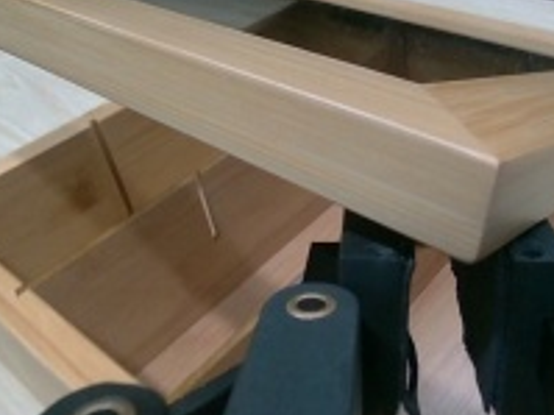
(1) Could you estimate how far the lid at (246,98) is from the camera?
Solution: From the look of it, the lid at (246,98) is 8.9 cm from the camera.
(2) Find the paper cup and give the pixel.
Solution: I don't see the paper cup anywhere in the frame.
(3) depth from camera for pixel (388,338)
Solution: The distance from the camera to pixel (388,338) is 7.6 cm.
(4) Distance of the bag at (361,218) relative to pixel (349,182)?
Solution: I can't spot any bag.
